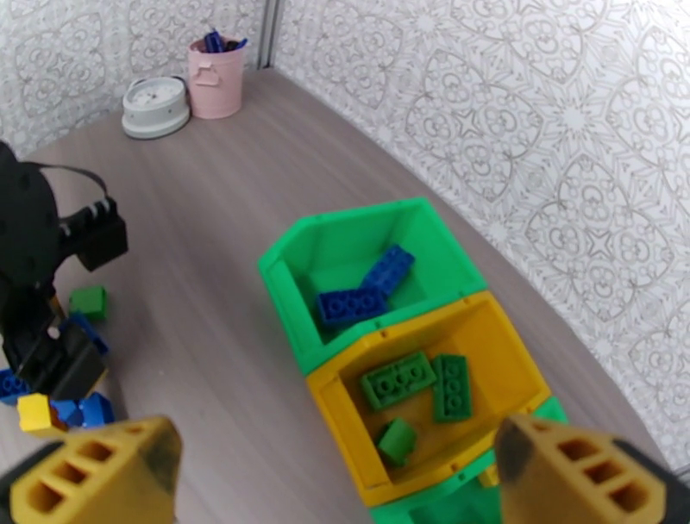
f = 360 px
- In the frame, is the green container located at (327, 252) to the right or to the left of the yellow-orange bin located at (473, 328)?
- left
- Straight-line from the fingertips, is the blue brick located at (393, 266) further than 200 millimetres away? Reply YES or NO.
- YES
